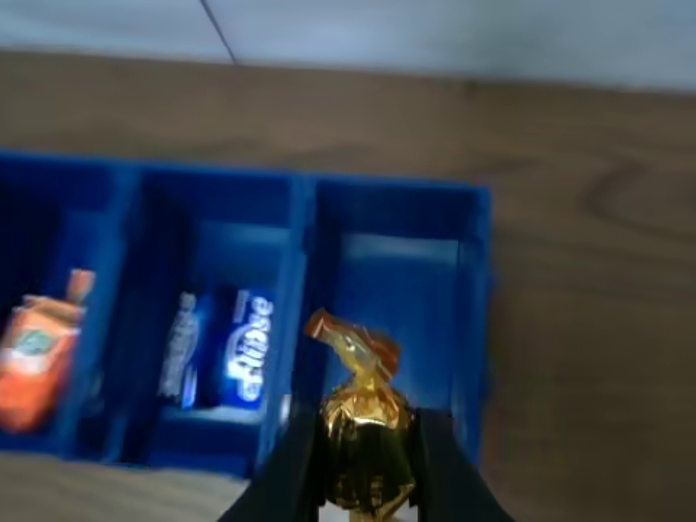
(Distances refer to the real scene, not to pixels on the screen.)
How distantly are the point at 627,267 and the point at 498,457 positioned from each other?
15.3 centimetres

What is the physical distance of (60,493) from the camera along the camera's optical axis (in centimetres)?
30.9

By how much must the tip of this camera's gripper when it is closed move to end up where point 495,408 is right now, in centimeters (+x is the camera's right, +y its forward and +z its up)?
(8.6, 19.5, -6.2)

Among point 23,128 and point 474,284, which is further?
point 23,128

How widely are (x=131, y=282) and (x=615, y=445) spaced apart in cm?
30.1

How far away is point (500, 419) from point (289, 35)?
0.956 ft

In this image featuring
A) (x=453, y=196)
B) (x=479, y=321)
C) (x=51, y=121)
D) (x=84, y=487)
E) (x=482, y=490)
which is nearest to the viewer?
(x=482, y=490)

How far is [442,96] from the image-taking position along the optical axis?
1.163ft

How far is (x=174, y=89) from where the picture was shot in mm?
379

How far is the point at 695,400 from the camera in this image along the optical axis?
0.282m

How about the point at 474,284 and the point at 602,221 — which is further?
the point at 602,221

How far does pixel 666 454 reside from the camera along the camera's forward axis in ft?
0.905

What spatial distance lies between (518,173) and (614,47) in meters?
0.098

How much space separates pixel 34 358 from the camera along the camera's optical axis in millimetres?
281

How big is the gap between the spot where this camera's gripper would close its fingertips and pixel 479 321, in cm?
13.7

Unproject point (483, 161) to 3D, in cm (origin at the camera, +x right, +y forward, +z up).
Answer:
(9.9, 33.8, 7.2)

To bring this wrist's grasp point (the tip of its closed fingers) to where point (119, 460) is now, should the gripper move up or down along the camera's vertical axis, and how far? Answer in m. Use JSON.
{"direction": "down", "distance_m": 0.078}

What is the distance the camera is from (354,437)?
82mm

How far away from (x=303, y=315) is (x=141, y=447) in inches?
5.20

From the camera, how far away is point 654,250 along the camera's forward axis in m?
0.309

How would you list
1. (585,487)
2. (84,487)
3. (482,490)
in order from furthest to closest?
1. (84,487)
2. (585,487)
3. (482,490)

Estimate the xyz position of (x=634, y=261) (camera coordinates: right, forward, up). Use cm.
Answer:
(19.5, 30.8, 0.0)

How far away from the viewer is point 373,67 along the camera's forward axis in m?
0.359

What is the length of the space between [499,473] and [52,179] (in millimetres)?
323

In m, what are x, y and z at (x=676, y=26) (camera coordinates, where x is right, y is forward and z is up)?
(0.196, 0.270, 0.140)

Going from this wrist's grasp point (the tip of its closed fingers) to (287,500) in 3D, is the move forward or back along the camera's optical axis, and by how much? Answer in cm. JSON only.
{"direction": "back", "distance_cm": 3.9}

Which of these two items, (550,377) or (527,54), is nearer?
(550,377)
